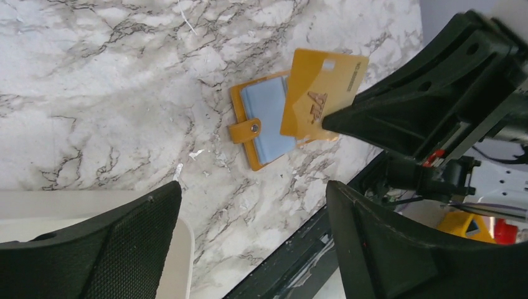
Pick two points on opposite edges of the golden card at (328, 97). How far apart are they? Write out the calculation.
Physical size: about 5.4 cm
Endpoints: (287, 91), (353, 101)
Size in the image = sqrt((353 - 287)^2 + (101 - 91)^2) = 67 px
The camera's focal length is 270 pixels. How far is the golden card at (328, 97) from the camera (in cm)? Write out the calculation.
Distance = focal length * physical size / size in the image = 270 * 5.4 / 67 = 21.8 cm
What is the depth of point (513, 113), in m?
0.187
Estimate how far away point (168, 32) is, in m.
0.259
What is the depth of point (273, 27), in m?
0.340
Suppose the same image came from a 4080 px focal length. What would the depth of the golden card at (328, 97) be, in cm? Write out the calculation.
Distance = focal length * physical size / size in the image = 4080 * 5.4 / 67 = 328.8 cm
